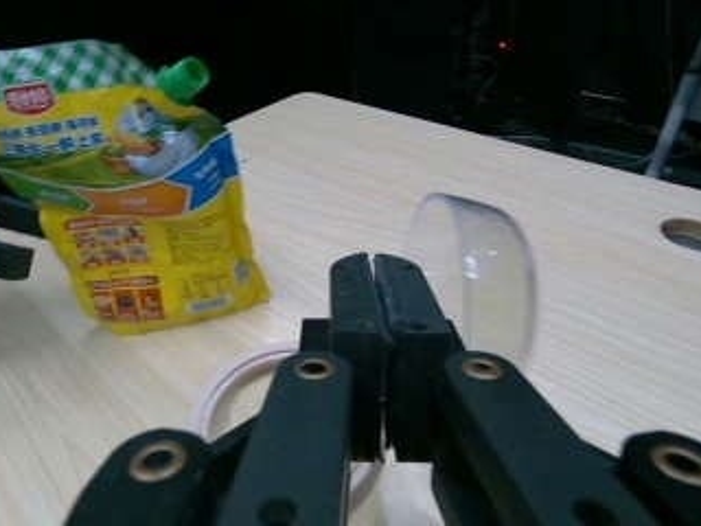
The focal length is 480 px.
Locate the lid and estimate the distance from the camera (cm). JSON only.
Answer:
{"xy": [469, 272], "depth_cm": 13.2}

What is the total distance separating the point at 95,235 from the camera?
309 mm

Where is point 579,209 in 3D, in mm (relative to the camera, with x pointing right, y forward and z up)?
(217, 461, 51)

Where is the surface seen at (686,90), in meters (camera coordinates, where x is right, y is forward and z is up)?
(0.960, 1.395, 0.492)

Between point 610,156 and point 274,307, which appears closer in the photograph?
point 274,307

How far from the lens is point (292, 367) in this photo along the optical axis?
0.235 ft

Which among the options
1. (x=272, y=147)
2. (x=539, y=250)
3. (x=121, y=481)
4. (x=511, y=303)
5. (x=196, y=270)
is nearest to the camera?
(x=121, y=481)

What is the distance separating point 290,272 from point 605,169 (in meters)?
0.36

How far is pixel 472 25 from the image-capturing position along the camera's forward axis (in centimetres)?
179.5

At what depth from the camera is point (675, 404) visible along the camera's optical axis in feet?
0.96

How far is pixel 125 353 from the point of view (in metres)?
0.34

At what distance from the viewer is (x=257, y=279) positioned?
36.2 centimetres

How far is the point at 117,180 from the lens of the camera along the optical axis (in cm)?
27.7

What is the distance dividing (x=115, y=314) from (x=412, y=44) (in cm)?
147.0

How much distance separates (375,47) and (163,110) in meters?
1.46

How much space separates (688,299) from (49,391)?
463mm

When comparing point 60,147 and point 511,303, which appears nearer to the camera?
point 511,303

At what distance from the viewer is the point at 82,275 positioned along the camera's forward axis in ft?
1.07
